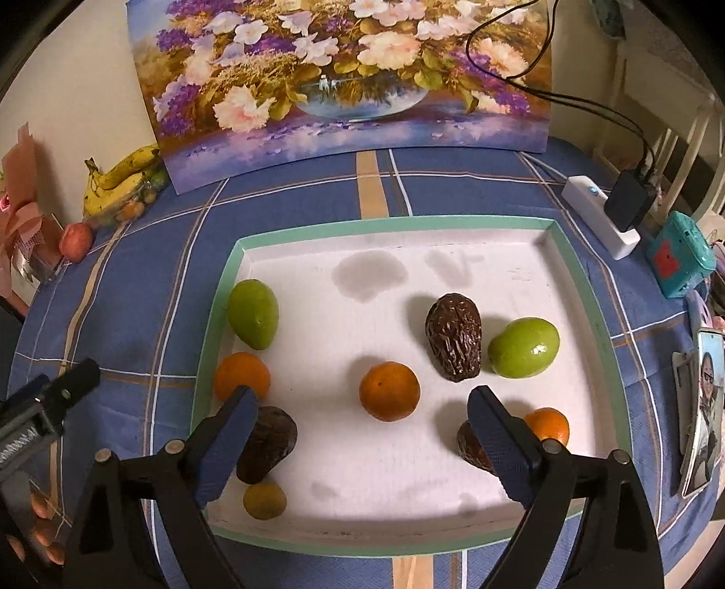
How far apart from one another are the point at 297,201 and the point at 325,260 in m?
0.100

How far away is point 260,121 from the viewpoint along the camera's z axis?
0.307 meters

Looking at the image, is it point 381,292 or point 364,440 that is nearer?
point 364,440

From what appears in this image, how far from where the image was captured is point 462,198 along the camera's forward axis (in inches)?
10.74

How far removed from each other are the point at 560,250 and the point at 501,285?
2.84 inches

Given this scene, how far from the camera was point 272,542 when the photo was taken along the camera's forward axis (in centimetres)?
11.8

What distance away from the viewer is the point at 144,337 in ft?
0.721

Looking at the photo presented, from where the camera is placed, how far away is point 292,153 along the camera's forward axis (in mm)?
345

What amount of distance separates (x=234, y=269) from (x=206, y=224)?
0.418ft

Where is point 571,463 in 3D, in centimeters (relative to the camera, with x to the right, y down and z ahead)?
(6.0, 4.7, 5.2)

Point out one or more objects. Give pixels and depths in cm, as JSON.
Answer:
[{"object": "tray", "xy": [216, 313], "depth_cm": 19.3}, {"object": "orange", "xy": [390, 391], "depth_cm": 14.9}]

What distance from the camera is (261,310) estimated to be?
184 mm

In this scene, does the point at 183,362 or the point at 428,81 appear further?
the point at 428,81

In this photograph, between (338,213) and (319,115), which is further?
(319,115)

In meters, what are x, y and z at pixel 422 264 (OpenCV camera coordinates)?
(0.050, -0.025, 0.229)

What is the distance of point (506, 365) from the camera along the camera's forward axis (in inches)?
5.99

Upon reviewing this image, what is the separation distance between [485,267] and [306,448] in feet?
0.645

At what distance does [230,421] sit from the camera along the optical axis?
7.8 centimetres
